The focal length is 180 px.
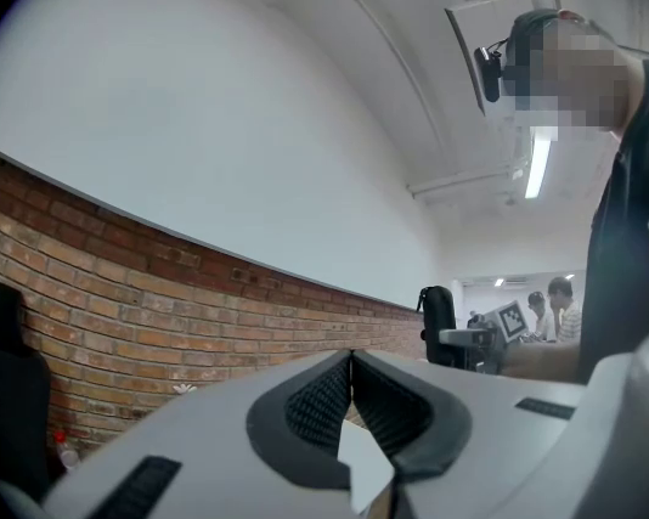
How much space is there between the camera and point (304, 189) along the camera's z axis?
85.6 centimetres

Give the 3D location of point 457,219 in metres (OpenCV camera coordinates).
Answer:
(2.393, -0.745, 2.791)

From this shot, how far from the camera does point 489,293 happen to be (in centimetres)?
379.5

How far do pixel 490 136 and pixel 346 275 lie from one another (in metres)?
2.214

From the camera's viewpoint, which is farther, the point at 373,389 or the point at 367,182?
the point at 367,182

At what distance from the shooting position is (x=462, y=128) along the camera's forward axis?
1380 mm

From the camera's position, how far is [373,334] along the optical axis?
1435mm

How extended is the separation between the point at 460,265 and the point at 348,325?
2.771 metres

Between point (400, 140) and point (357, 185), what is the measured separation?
121.7 centimetres

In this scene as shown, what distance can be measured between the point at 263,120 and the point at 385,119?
1531 mm

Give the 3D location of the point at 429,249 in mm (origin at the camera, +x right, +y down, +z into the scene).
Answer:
(1513, -146, 2394)

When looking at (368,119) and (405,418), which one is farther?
(368,119)

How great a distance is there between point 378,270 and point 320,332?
0.604m

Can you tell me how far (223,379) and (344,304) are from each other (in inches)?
32.48

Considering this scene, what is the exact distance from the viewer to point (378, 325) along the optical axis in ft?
4.917

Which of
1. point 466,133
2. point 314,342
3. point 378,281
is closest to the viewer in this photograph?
point 314,342

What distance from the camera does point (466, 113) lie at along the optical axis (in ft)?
4.017

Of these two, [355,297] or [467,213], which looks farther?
[467,213]

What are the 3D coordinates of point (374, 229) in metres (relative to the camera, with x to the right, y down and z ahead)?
(0.368, -0.225, 1.300)

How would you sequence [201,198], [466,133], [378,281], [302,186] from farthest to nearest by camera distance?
[466,133] → [378,281] → [302,186] → [201,198]

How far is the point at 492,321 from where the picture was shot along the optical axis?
253 mm

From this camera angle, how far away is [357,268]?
3.640 ft

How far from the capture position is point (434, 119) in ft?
4.628
